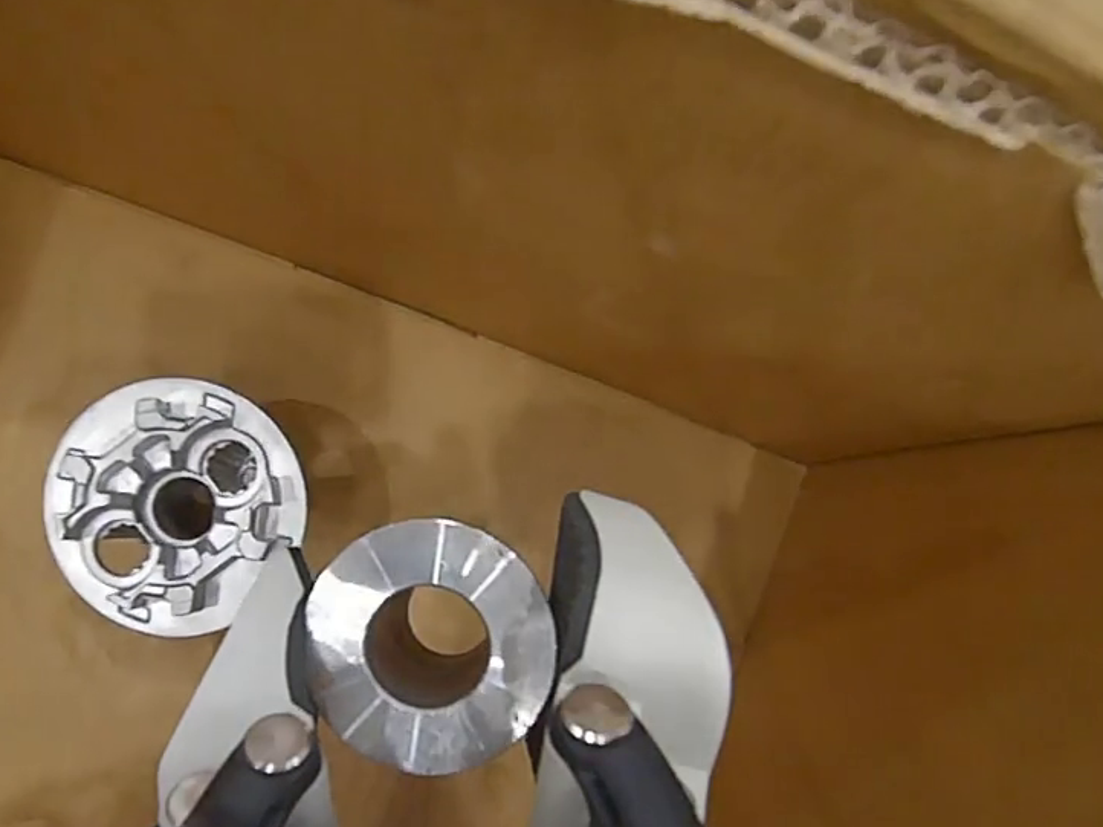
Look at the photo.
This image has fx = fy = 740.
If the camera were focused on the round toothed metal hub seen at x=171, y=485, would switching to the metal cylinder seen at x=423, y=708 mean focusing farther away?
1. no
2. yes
1.
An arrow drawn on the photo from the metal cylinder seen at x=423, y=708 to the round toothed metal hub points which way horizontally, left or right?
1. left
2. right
1.
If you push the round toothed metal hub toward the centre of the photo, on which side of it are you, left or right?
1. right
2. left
2.
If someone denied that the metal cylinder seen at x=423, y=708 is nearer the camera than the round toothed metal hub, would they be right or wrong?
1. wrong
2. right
1.
